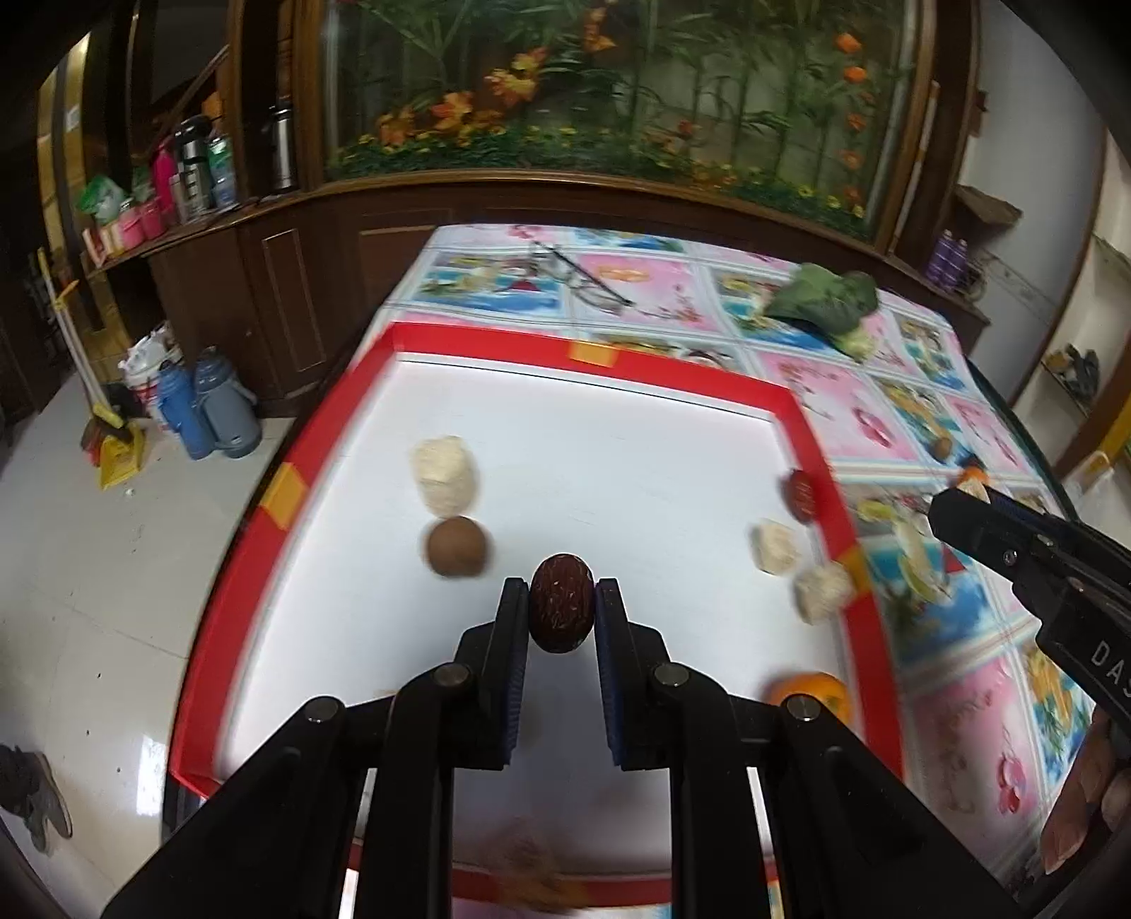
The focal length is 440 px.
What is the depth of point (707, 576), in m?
0.173
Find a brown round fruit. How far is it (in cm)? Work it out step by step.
Pixel: (563, 582)
Edge pixels: (561, 554), (561, 652)
Size in the image = 652 - 554 = 98 px
Physical size ≈ 2.7 cm
Distance = focal length * physical size / size in the image = 440 * 2.7 / 98 = 12.1 cm
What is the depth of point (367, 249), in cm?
99.3
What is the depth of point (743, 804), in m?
0.043
